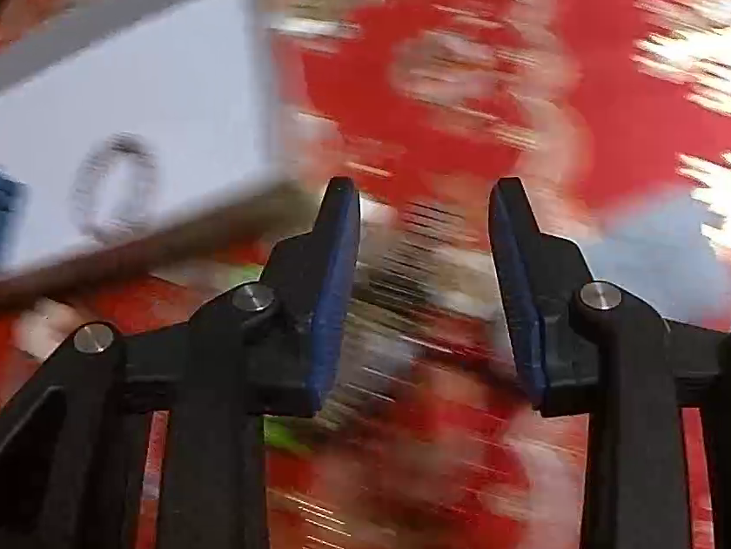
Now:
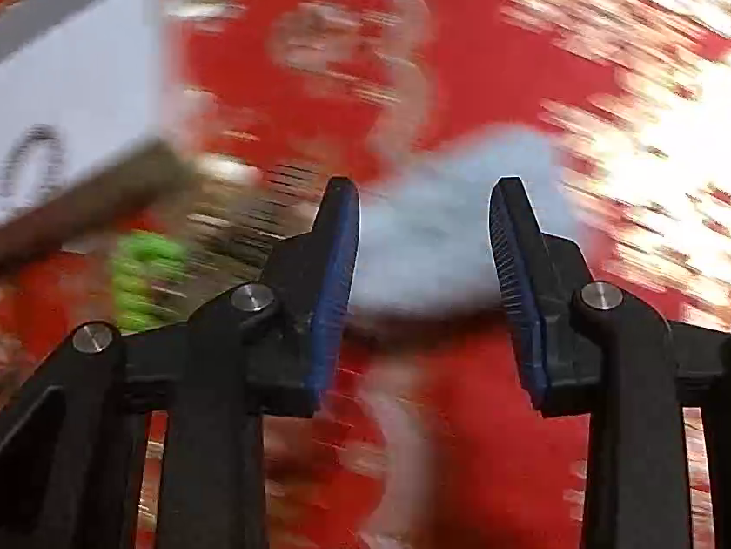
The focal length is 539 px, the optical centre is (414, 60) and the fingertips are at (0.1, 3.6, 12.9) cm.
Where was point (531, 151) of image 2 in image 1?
[680, 207]
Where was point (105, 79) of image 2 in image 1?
[199, 92]
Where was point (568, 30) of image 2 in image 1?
[700, 83]
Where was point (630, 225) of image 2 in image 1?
out of view
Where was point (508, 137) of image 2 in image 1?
[660, 193]
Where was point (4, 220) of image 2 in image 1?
[83, 238]
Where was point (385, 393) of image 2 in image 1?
[531, 440]
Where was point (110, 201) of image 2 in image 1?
[214, 229]
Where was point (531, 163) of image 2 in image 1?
[682, 220]
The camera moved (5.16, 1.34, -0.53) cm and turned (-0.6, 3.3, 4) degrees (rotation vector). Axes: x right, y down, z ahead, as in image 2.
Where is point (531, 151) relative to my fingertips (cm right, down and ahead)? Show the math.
Match in image 1: (680, 207)
Lens distortion: too large to triangulate
Estimated depth ~ 16.8 cm
Right of the camera = (x - centre x) * depth / focal length = (531 - 414) * 16.8 / 539 = 3.6 cm
Down from the camera = (y - centre y) * depth / focal length = (151 - 60) * 16.8 / 539 = 2.8 cm
From the fingertips = (right, down, depth) - fingertips = (3.6, 2.8, 16.8) - (0.1, 3.6, 12.9) = (3.5, -0.8, 3.9) cm
Between the fingers? no
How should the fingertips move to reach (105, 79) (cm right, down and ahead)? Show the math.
Match in image 1: (199, 92)
Lens distortion: too large to triangulate
Estimated depth ~ 30.1 cm
Right of the camera ~ -19.6 cm
Down from the camera ~ 1.2 cm
From the fingertips = (right, down, depth) - fingertips = (-19.6, 1.2, 30.1) - (0.1, 3.6, 12.9) = (-19.7, -2.4, 17.2) cm
Between the fingers? no
